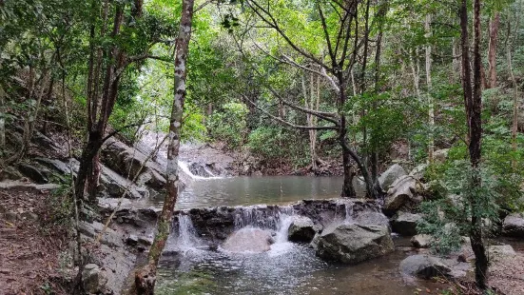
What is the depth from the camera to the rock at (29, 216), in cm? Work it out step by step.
Edge pixels: (20, 214), (38, 217)
Real size across the line of sight ≈ 30.8 cm
Size in the image = √((38 − 20)² + (217 − 214)²) = 18 px
Focal length ≈ 370 px
Distance = focal length × real size ÷ size in the image = 370 × 30.8 ÷ 18 = 633.1 cm
